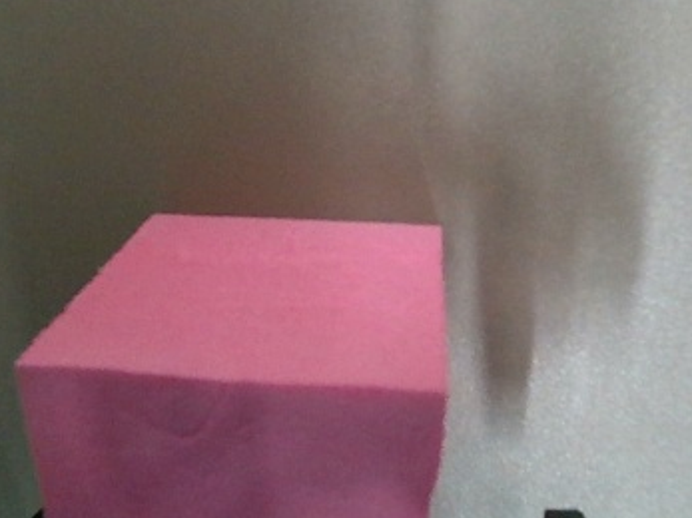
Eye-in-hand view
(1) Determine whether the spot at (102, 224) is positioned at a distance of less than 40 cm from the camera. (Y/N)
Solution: Y
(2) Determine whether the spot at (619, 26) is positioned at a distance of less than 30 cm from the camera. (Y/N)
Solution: Y
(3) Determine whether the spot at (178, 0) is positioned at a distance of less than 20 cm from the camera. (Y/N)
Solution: Y
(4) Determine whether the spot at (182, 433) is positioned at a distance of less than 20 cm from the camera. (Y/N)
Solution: Y
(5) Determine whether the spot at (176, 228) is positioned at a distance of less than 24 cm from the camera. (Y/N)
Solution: Y
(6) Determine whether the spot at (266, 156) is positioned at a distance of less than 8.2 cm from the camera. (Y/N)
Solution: N
